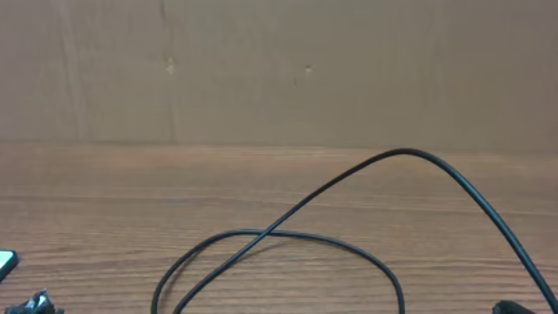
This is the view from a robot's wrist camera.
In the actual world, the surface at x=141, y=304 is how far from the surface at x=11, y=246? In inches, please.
roughly 6.6 inches

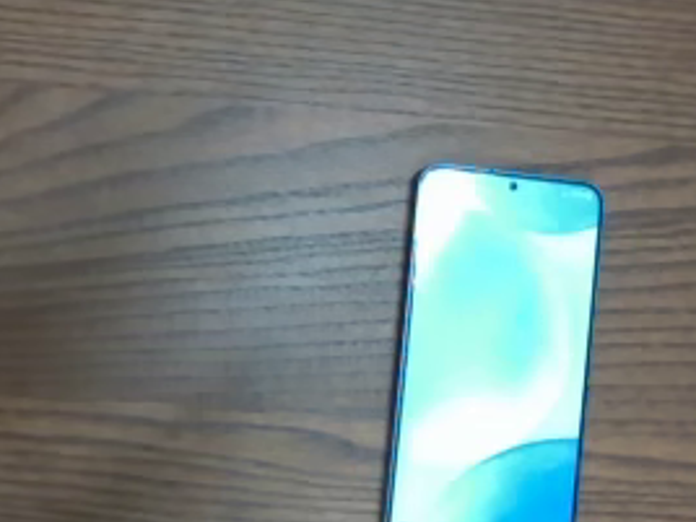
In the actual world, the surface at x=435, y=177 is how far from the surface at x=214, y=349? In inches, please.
roughly 4.3 inches

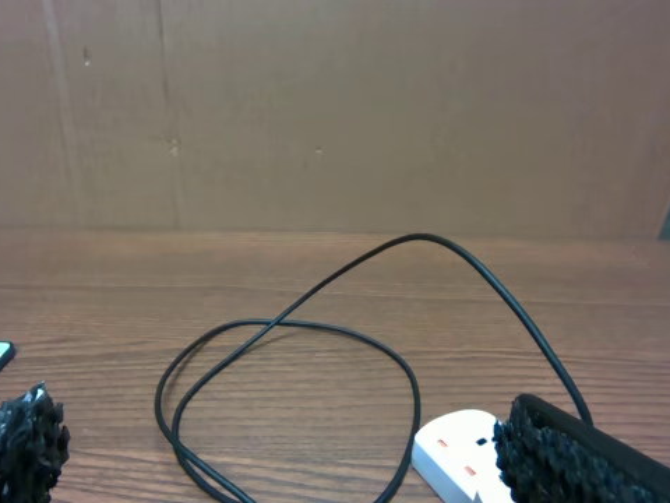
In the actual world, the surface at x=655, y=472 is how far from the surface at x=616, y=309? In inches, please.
roughly 19.4 inches

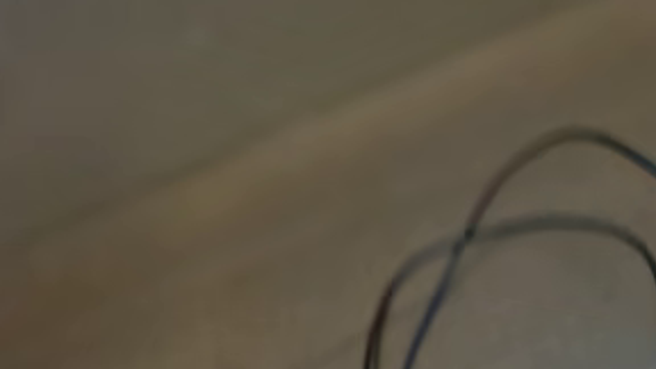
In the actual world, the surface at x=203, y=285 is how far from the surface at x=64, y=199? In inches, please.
roughly 8.8 inches

